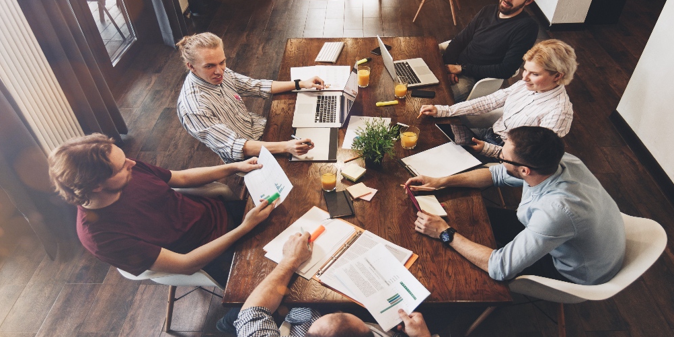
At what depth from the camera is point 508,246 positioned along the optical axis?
1622mm

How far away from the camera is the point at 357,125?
234 cm

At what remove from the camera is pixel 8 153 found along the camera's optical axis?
94.4 inches

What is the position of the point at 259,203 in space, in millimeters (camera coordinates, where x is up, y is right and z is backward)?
(-160, -355, -1892)

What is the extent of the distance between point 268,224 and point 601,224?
137 centimetres

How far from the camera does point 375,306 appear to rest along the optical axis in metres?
1.55

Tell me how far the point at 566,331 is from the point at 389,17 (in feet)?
13.8

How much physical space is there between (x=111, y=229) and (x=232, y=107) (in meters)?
1.04

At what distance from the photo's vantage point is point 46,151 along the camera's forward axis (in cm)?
268

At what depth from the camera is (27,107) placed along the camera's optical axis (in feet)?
8.48

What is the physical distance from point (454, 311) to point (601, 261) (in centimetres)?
70

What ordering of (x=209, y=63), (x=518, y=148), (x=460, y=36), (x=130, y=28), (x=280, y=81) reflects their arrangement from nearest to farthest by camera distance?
(x=518, y=148), (x=209, y=63), (x=280, y=81), (x=460, y=36), (x=130, y=28)

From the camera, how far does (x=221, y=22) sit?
17.6 feet

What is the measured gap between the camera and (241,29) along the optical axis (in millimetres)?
5181

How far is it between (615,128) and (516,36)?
4.89 ft

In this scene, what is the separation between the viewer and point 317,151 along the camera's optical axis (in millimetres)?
2182

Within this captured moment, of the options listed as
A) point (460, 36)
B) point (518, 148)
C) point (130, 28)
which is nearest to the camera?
point (518, 148)

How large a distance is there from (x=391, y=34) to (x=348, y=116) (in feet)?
9.49

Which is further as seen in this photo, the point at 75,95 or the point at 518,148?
the point at 75,95

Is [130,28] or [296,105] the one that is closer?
[296,105]

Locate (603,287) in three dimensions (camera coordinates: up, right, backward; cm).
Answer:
(-47, 104, -161)

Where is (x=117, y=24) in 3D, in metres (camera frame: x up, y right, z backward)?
(1.58, -2.42, -4.56)

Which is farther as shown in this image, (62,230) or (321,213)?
(62,230)
